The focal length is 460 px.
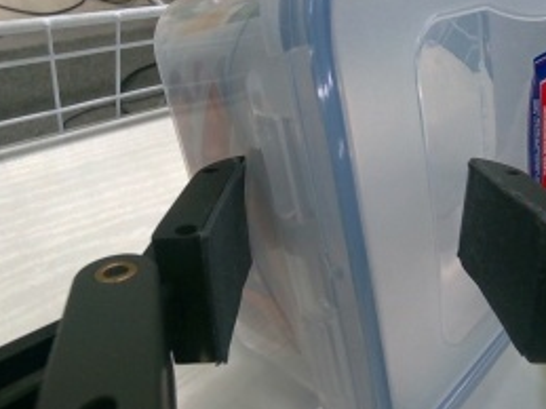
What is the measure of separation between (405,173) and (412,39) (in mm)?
35

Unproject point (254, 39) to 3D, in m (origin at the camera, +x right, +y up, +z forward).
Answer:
(-0.004, 0.038, 0.105)

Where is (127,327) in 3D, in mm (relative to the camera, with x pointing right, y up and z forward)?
(-20, -17, 65)

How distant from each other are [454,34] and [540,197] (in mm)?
67

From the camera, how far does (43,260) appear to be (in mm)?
385

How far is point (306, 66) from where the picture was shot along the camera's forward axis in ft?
0.301

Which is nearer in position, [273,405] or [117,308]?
[117,308]

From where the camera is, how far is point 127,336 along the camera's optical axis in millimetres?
64

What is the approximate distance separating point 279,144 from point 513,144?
0.367 feet

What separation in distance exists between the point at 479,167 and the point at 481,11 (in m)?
0.068

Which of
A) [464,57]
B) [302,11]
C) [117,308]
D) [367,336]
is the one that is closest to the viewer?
[117,308]

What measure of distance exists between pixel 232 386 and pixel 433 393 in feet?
0.693

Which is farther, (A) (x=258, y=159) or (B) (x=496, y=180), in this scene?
(A) (x=258, y=159)

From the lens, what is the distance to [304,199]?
0.107 metres

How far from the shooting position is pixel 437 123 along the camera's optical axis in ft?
0.434

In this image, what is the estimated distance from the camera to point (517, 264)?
0.281ft

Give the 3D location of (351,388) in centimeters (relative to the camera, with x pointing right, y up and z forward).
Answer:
(2.3, -5.4, 13.1)

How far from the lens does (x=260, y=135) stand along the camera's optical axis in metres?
0.114

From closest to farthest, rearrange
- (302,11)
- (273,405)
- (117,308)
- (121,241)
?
(117,308) → (302,11) → (273,405) → (121,241)

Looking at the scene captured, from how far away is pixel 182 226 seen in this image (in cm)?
8.6

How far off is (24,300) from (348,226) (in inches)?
13.10

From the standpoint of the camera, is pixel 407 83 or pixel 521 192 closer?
pixel 521 192

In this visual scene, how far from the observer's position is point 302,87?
0.309ft
